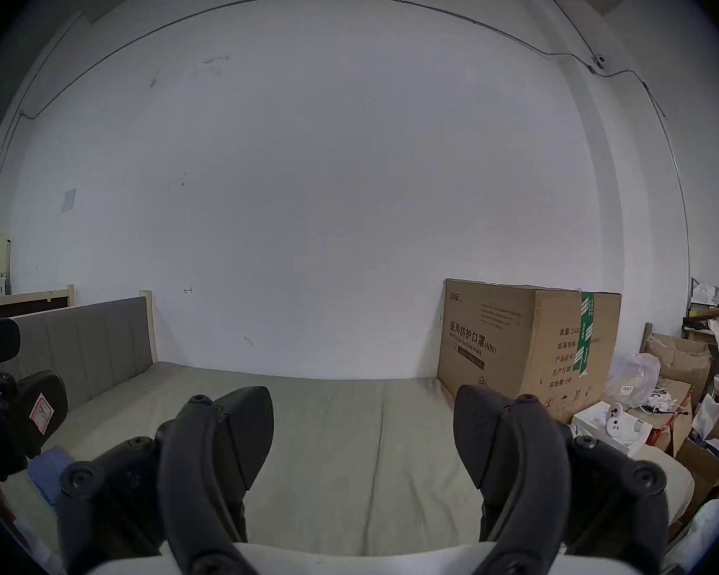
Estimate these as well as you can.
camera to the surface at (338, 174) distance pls 1.07 meters.
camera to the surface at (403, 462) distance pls 0.56 meters.
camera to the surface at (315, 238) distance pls 1.08 meters.
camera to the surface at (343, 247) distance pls 1.09 meters.
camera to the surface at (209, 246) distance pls 1.04 meters.
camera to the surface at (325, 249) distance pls 1.09 meters.
